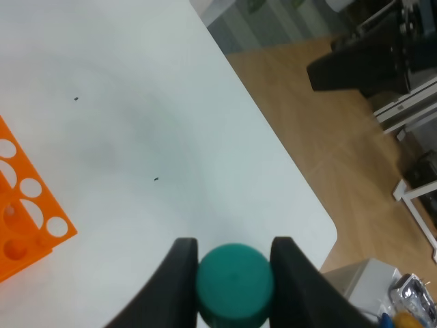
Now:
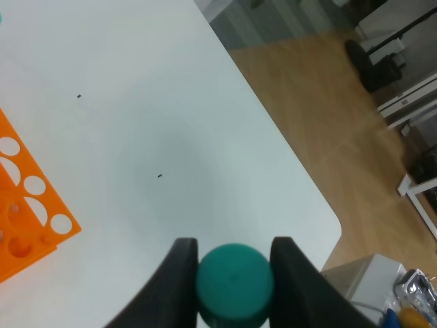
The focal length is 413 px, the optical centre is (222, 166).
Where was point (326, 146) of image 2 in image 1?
[322, 151]
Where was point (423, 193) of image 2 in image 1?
[418, 198]
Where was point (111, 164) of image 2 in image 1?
[108, 167]
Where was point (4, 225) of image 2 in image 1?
[0, 228]
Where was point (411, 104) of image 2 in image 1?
[407, 109]
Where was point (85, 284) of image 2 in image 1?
[80, 287]
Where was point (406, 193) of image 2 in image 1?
[401, 198]
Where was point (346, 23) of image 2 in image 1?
[343, 29]
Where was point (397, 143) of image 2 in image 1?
[393, 148]
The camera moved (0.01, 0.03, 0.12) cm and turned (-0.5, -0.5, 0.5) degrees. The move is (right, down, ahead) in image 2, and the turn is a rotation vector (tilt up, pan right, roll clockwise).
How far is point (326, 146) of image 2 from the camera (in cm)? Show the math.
Same point in image 1: (322, 151)
Lens distortion: small
Corrected for the turn = (322, 151) rotated by (0.5, 0.5, -0.5) degrees = (326, 146)
Disparity in x = 326 - 326 = 0 px, too small to triangulate
Estimated depth: about 320.6 cm
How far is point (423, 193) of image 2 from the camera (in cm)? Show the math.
Same point in image 1: (418, 198)
Lens distortion: small
Corrected for the turn = (418, 198) rotated by (0.5, 0.5, -0.5) degrees = (423, 193)
Disparity in x = 423 - 423 = 0 px, too small to triangulate
Estimated depth: about 430.3 cm
